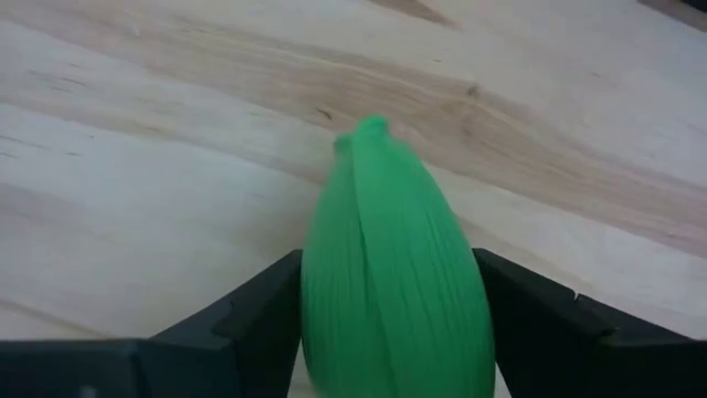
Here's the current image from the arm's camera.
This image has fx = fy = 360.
gap fingertips the green ribbed vegetable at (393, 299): 3.5 centimetres
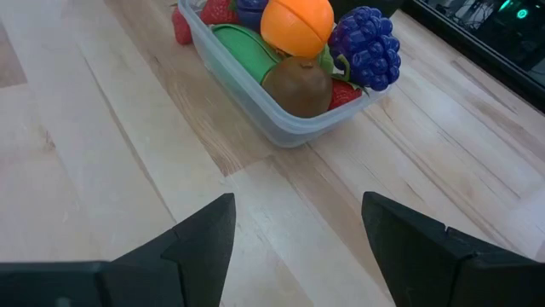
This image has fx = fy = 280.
gap fingertips the brown kiwi at (297, 87): 9.8 centimetres
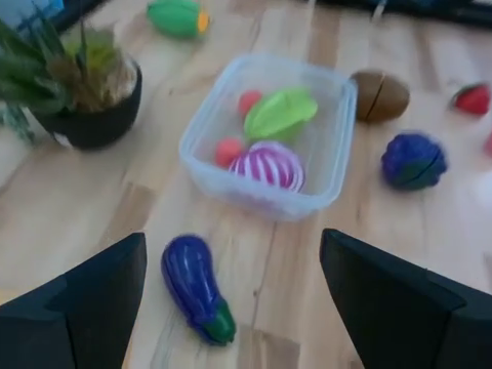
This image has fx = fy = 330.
gap fingertips the purple-and-white striped toy vegetable: 15.5 centimetres
